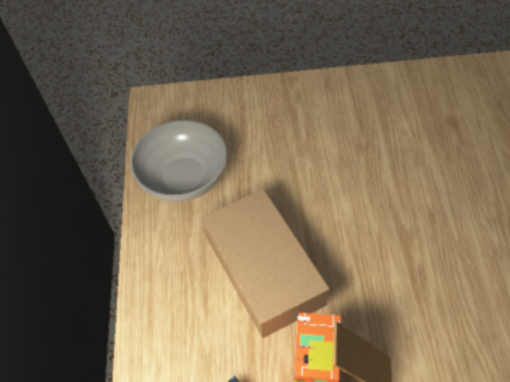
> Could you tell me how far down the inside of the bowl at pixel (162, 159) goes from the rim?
60 mm.
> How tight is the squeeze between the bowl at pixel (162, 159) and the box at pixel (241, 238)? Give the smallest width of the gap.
65 mm.
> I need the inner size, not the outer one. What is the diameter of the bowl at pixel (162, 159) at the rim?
193 mm.
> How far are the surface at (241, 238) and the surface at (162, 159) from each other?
312 mm.
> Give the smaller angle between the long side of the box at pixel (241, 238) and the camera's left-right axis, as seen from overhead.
62°.
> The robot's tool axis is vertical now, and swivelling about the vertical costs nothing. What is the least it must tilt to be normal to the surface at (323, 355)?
0°.
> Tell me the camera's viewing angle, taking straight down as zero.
35°.
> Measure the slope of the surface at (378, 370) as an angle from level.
55°.
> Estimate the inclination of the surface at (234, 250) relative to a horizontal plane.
0°.
